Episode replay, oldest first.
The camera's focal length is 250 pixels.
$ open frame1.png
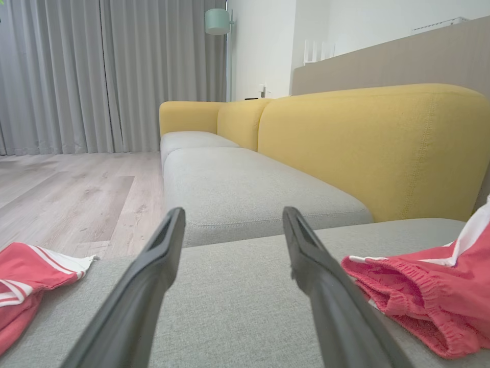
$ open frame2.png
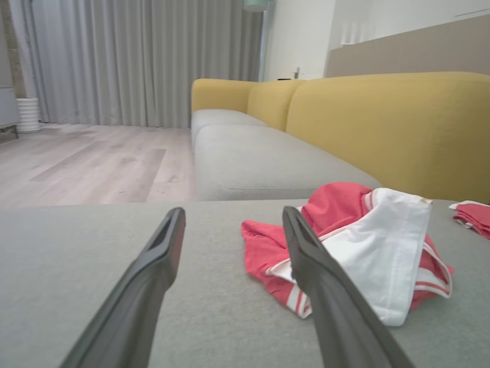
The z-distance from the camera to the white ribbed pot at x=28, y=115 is 2474 mm.
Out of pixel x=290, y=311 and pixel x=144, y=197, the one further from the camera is pixel x=144, y=197.
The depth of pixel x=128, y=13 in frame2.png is 3009 mm.
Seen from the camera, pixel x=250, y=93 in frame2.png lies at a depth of 2667 mm.
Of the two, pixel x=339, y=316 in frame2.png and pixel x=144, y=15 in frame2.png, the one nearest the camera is pixel x=339, y=316 in frame2.png.
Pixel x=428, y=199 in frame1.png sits 687 mm from the camera.
